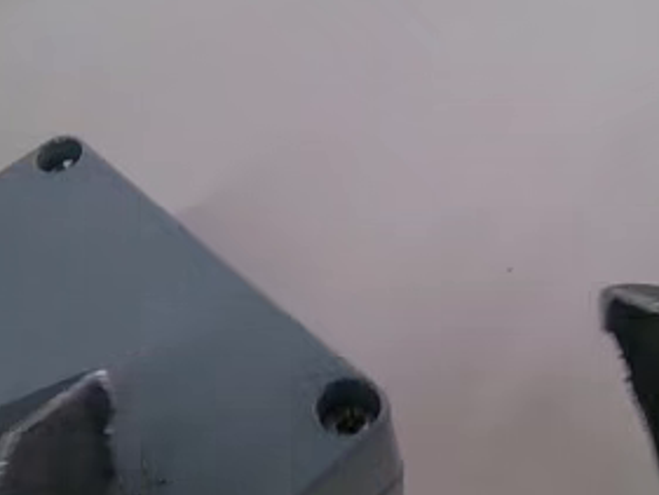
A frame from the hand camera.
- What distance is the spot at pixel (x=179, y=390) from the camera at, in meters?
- 0.108 meters
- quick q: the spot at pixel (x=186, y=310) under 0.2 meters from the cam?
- yes
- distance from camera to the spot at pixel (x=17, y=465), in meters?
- 0.079 meters
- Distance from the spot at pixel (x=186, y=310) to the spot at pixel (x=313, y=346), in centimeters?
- 1.8 centimeters
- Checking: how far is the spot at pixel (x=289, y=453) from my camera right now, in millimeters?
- 101 millimeters
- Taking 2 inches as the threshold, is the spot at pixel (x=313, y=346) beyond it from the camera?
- yes
